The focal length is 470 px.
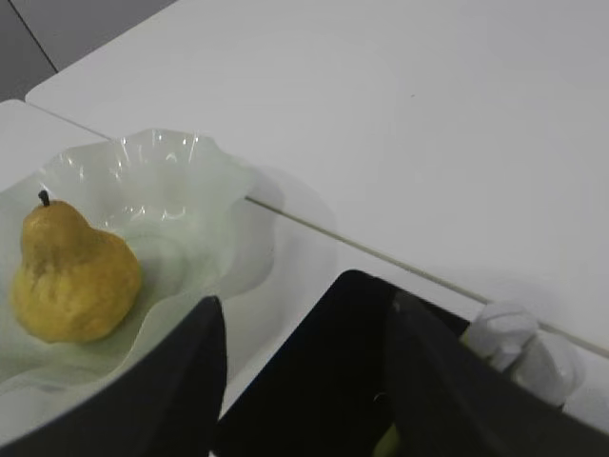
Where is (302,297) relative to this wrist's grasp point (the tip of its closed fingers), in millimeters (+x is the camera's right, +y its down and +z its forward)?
(-1, 28, 166)

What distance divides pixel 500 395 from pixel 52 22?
101.2cm

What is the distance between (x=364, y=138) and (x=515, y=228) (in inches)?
5.78

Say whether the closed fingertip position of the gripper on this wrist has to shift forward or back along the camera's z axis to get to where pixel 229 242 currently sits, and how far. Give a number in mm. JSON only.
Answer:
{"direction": "forward", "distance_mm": 137}

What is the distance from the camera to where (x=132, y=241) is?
355mm

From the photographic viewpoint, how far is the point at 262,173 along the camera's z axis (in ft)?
1.270

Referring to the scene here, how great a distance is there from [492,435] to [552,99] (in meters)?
0.364

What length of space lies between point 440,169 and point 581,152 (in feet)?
0.300

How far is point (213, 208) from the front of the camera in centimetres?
32.4

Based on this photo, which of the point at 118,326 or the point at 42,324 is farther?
the point at 118,326

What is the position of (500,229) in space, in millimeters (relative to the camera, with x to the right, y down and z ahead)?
(119, 12, 287)

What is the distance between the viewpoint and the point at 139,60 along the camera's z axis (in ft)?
2.101

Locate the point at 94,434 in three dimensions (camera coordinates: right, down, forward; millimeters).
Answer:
(-29, 31, 64)

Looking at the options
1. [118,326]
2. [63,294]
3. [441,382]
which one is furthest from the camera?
[118,326]

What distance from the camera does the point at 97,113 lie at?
0.549 metres

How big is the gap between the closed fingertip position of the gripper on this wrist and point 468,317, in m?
0.160

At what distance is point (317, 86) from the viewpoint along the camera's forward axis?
46.9 cm

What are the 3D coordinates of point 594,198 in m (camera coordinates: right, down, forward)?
(0.175, -0.007, 0.287)

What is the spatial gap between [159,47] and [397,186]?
0.469 metres

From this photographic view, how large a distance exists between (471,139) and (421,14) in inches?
9.34

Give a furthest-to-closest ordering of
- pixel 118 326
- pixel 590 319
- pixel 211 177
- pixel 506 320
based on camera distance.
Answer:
1. pixel 211 177
2. pixel 118 326
3. pixel 590 319
4. pixel 506 320

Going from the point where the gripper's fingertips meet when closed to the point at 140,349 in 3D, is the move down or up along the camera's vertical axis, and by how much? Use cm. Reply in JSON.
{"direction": "down", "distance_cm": 4.1}

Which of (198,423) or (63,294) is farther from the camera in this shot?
(63,294)

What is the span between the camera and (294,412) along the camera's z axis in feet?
0.445

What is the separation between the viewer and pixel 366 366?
0.140 metres

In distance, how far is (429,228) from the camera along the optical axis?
0.302 metres

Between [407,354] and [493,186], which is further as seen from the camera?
[493,186]
